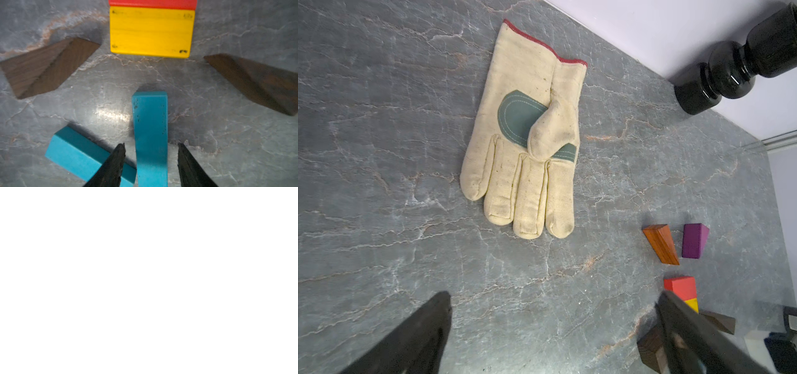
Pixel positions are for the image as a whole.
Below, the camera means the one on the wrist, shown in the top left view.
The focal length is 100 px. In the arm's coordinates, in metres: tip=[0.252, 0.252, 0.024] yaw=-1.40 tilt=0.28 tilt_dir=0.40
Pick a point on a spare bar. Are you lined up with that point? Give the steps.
Spare bar: pixel (77, 149)
Going straight down, the gripper lands at: (149, 151)
Gap right in the picture ~ -0.069 m
Gap up in the picture ~ -0.002 m
Picture right, in the arm's axes = (cos(yaw), sin(yaw)) = (cos(-1.40), sin(-1.40)) = (0.170, -0.985)
Picture up, in the arm's axes = (-sin(yaw), cos(yaw)) = (0.985, 0.170)
Move = gap right * picture right + gap up * picture up = -0.069 * (0.170, -0.985) + (-0.002) * (0.985, 0.170) = (-0.014, 0.068) m
New position = tip + move = (0.252, 0.252) + (-0.014, 0.068) = (0.238, 0.320) m
Distance to move = sqrt((-0.014)**2 + 0.068**2) = 0.069 m
Lined up (within 0.02 m)? 0.069 >= 0.02, so no
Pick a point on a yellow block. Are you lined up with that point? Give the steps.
Yellow block: pixel (151, 32)
Going straight down, the gripper lands at: (149, 151)
Gap right in the picture ~ 0.001 m
Gap up in the picture ~ 0.092 m
Picture right, in the arm's axes = (cos(yaw), sin(yaw)) = (cos(-1.40), sin(-1.40)) = (0.170, -0.985)
Picture up, in the arm's axes = (-sin(yaw), cos(yaw)) = (0.985, 0.170)
Move = gap right * picture right + gap up * picture up = 0.001 * (0.170, -0.985) + 0.092 * (0.985, 0.170) = (0.091, 0.015) m
New position = tip + move = (0.252, 0.252) + (0.091, 0.015) = (0.343, 0.267) m
Distance to move = sqrt(0.091**2 + 0.015**2) = 0.092 m
Lined up (within 0.02 m)? 0.092 >= 0.02, so no
